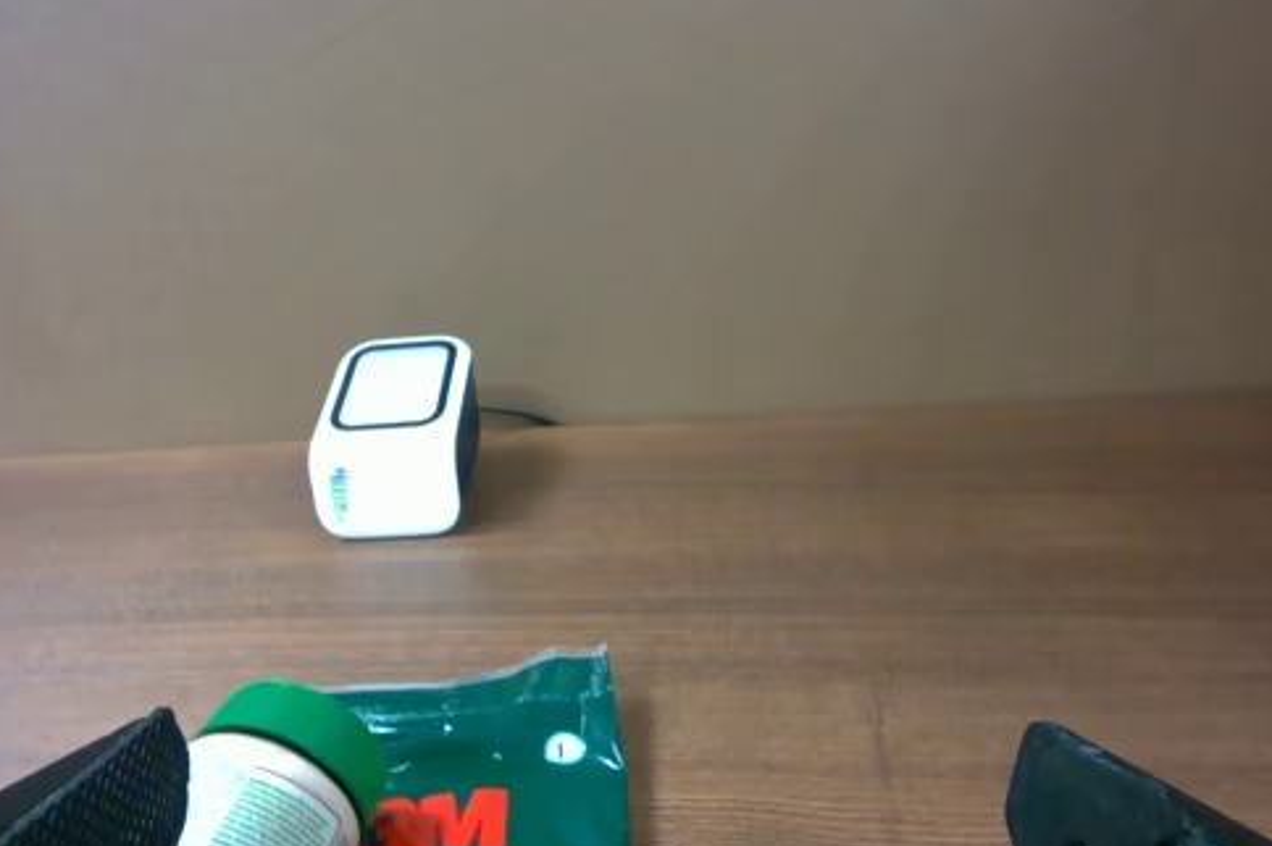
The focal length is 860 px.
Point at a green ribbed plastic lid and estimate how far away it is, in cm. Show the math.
Position in the image: (295, 715)
Endpoints: (232, 696), (386, 783)
Size in pixels = sqrt((386 - 232)^2 + (783 - 696)^2) = 177 px
Real size: about 5.9 cm
Depth = focal length * real size / size in pixels = 860 * 5.9 / 177 = 28.7 cm
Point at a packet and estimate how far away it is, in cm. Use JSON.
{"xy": [498, 836], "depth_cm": 29.3}
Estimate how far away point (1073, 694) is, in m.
0.35
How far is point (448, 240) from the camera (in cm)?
58.9
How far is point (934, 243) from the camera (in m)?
0.56
